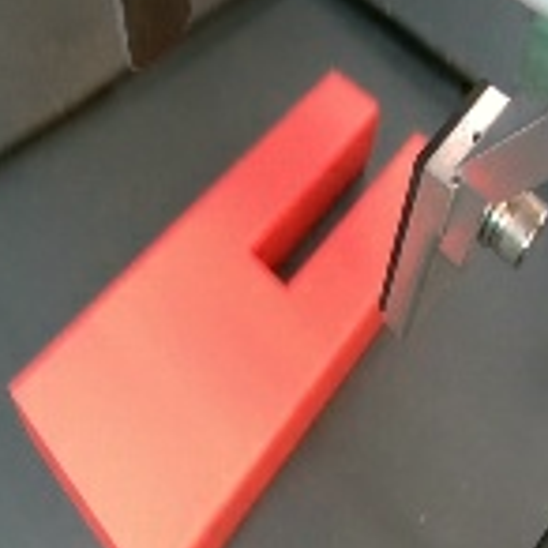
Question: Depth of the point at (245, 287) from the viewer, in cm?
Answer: Close to 18 centimeters.

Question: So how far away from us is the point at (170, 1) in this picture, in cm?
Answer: About 15 centimeters.

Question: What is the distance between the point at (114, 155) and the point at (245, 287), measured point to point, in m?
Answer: approx 0.09 meters

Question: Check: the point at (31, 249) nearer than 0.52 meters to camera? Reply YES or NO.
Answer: YES

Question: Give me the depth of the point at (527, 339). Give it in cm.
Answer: Approximately 21 centimeters.

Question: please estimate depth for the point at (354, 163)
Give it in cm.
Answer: Close to 23 centimeters.

